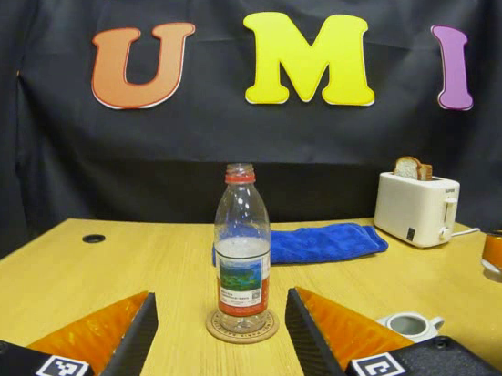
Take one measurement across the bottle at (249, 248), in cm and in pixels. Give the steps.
True span: about 5.5 cm
Edges: (214, 248), (270, 248)
Span in pixels = 270 - 214 = 56 px
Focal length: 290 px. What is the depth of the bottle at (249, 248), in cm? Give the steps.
Distance = focal length * true span / span in pixels = 290 * 5.5 / 56 = 28.5 cm
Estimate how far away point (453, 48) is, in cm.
55.3
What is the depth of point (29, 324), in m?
0.247
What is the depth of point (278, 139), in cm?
67.7
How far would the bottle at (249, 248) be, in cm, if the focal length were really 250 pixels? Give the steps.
Distance = focal length * true span / span in pixels = 250 * 5.5 / 56 = 24.6 cm
